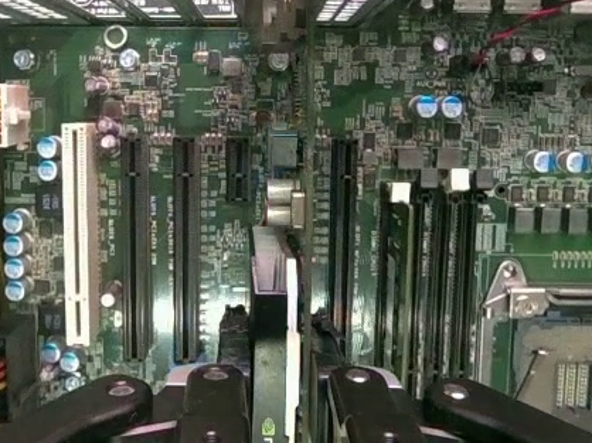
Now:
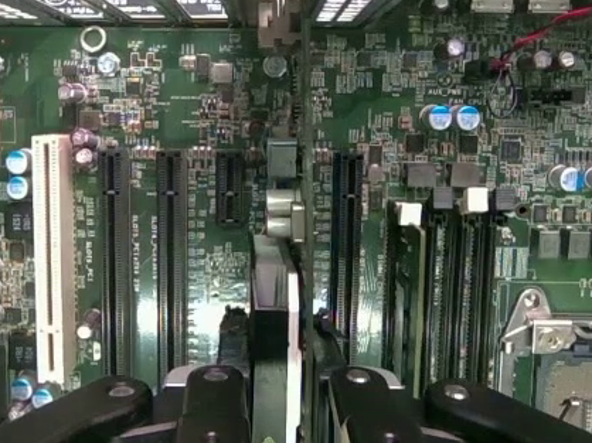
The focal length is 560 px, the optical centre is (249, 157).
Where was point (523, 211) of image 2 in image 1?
[501, 191]
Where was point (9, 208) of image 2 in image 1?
[39, 189]
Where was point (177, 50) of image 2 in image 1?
[191, 46]
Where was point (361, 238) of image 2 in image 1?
[357, 215]
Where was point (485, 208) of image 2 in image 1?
[467, 187]
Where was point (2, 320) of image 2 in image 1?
[32, 291]
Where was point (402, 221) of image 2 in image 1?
[393, 199]
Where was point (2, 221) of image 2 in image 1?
[32, 201]
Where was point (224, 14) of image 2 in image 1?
[233, 15]
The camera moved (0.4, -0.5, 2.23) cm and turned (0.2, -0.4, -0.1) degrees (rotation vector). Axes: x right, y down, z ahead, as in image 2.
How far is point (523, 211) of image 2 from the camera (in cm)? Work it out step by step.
Match in image 1: (501, 191)
Lens distortion: small
With the camera's turn undone = (501, 191) rotated by (-0.2, 0.4, 0.1) degrees = (506, 194)
Shift in x = 506 − 523 = -17 px
Pixels from centre = 506 − 249 = 257 px
Depth = (focal length × move right − pixels from centre × move ahead) ÷ shift = (560 × 0.4 − 257 × 2.23) ÷ (-17) = (224 − 573.11) ÷ (-17) = -349.11 ÷ (-17) = 20.5 cm
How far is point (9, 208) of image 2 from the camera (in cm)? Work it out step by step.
Match in image 1: (39, 189)
Lens distortion: small
With the camera's turn undone = (39, 189) rotated by (-0.2, 0.4, 0.1) degrees = (43, 191)
Shift in x = 43 − 9 = 34 px
Pixels from centre = 43 − 249 = -206 px
Depth = (focal length × move right − pixels from centre × move ahead) ÷ shift = (560 × 0.4 − (-206) × 2.23) ÷ 34 = (224 − (-459.38)) ÷ 34 = 683.38 ÷ 34 = 20.1 cm
